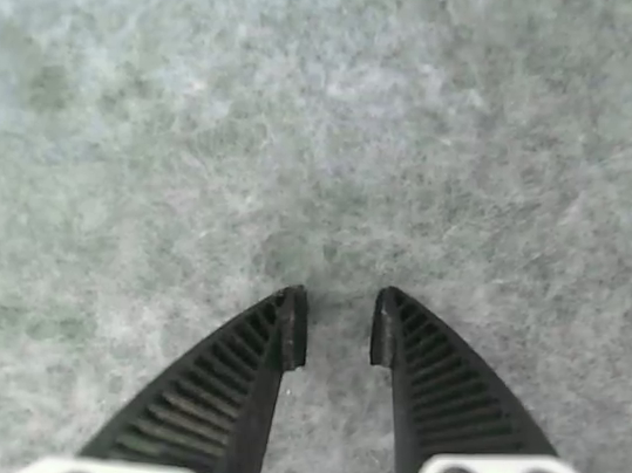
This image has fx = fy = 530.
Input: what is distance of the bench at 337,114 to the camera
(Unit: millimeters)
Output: 113 mm from the camera.
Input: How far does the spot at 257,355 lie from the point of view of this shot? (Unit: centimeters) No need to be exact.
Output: The spot at 257,355 sits about 10 cm away.
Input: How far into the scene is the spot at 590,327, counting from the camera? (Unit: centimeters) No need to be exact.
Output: Roughly 13 cm from the viewpoint.
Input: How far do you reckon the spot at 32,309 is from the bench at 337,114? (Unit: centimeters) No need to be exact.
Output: They're about 8 cm apart.
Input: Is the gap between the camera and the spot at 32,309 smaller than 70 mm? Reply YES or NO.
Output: NO
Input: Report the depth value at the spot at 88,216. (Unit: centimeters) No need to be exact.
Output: Maybe 12 cm.
